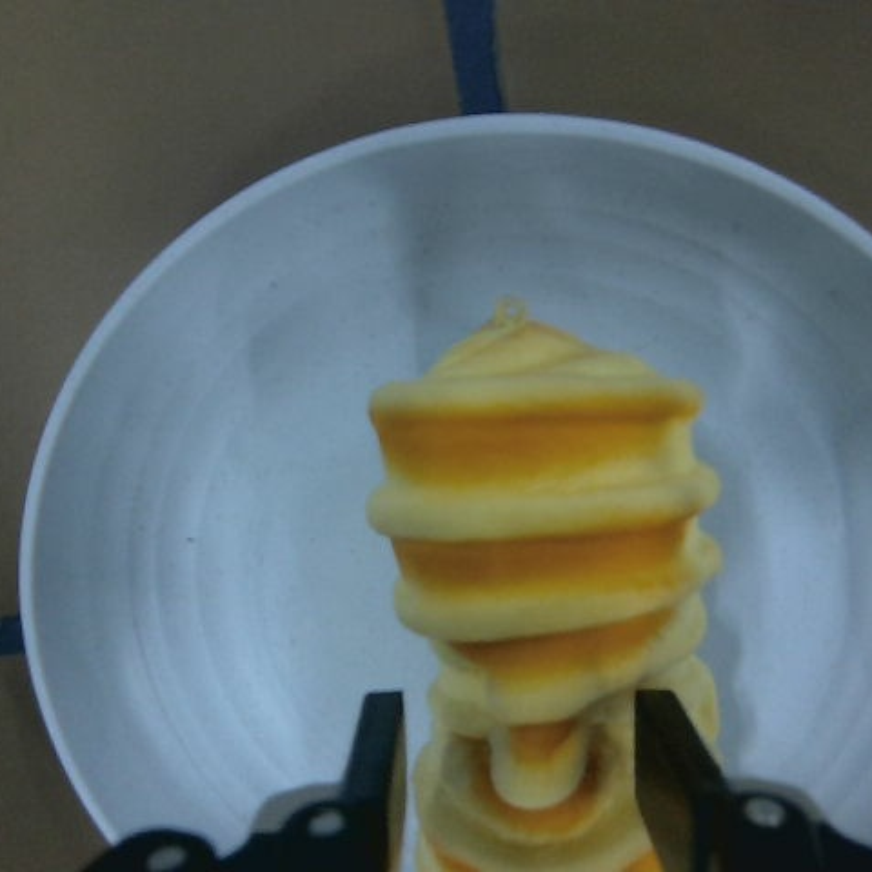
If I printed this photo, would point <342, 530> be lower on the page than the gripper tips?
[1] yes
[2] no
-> 2
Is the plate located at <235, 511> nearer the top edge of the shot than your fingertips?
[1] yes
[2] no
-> 1
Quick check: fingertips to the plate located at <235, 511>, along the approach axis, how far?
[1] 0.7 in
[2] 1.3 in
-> 2
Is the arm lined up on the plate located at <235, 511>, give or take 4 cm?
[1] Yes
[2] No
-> 2
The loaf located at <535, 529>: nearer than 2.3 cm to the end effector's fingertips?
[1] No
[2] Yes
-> 1
